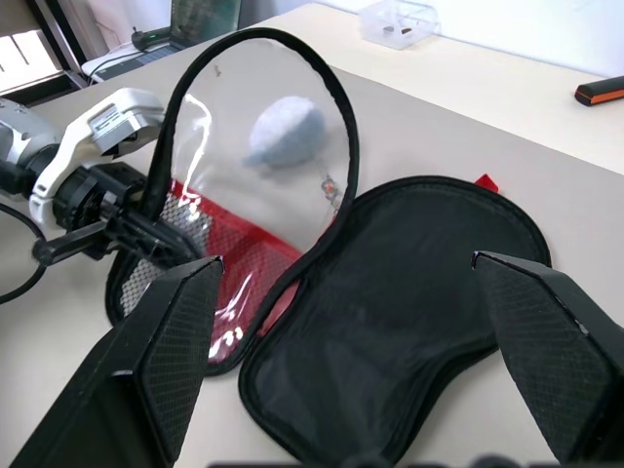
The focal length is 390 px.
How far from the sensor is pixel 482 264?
0.103 m

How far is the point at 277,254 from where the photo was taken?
289 mm

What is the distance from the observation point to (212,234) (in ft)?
0.925

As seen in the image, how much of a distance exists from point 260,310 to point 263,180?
0.134 meters

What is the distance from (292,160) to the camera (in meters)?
0.369

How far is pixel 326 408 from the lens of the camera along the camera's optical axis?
228mm

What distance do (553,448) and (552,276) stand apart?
33 millimetres

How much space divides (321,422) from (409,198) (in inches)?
7.65

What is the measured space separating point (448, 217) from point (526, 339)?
0.811 feet

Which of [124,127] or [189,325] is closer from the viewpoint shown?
[189,325]

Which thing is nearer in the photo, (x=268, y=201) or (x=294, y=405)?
(x=294, y=405)

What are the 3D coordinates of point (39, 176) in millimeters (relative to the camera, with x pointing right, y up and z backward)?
(-176, 37, -250)

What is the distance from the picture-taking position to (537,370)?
7.7 centimetres

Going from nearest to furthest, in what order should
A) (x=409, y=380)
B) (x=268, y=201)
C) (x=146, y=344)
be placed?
(x=146, y=344), (x=409, y=380), (x=268, y=201)

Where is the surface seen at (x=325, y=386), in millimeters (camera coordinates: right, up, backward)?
(11, -94, -237)

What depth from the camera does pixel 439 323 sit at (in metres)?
0.256

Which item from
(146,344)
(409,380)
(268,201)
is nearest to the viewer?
(146,344)

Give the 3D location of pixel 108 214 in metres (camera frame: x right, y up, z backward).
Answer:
(-0.130, 0.013, -0.251)

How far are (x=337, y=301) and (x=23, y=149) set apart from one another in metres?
0.240

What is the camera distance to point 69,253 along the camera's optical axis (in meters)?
0.228

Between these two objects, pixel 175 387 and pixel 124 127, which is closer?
pixel 175 387

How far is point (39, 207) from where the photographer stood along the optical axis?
252 millimetres

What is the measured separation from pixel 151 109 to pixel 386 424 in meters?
0.249
